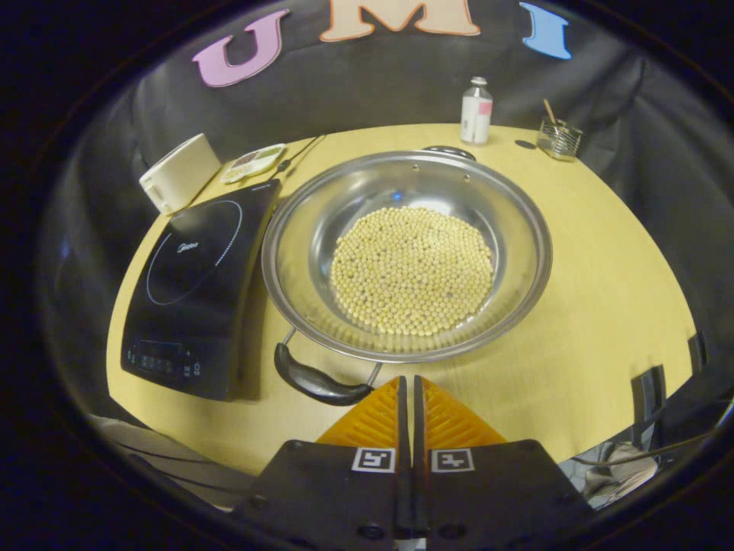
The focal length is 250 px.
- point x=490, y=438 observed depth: 7.0 cm
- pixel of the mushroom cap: can't see any mushroom cap
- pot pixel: x=409, y=252
